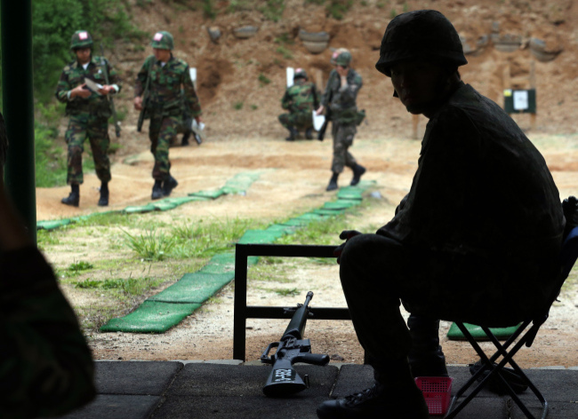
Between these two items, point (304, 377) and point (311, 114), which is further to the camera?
point (311, 114)

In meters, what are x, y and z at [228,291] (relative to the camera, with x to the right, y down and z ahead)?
(-0.42, 0.57, 5.23)

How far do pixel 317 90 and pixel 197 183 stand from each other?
7.30 meters

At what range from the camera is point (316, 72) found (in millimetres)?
21578

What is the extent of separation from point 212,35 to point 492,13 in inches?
334

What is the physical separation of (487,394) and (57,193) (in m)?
8.89

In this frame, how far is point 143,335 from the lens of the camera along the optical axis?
4066 mm

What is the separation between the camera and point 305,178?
517 inches

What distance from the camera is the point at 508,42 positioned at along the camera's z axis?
2259 centimetres

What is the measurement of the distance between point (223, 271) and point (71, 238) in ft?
7.19

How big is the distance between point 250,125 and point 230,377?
1748cm

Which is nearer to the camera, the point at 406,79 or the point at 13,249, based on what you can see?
the point at 13,249

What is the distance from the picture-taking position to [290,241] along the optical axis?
7105 millimetres

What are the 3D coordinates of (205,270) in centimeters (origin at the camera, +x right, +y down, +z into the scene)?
(-64, 47, 582)

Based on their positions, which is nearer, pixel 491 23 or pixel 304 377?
pixel 304 377

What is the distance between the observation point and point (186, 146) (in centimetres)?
1716

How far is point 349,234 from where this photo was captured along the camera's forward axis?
8.04ft

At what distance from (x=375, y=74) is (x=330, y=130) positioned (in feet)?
10.3

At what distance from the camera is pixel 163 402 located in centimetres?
272

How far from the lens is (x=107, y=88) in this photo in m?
9.53

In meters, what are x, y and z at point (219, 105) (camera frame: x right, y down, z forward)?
(-1.95, -2.91, 21.22)

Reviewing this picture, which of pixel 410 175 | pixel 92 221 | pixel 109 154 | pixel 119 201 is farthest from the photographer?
pixel 109 154

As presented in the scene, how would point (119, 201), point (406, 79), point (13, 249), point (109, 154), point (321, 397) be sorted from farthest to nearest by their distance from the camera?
point (109, 154) → point (119, 201) → point (321, 397) → point (406, 79) → point (13, 249)
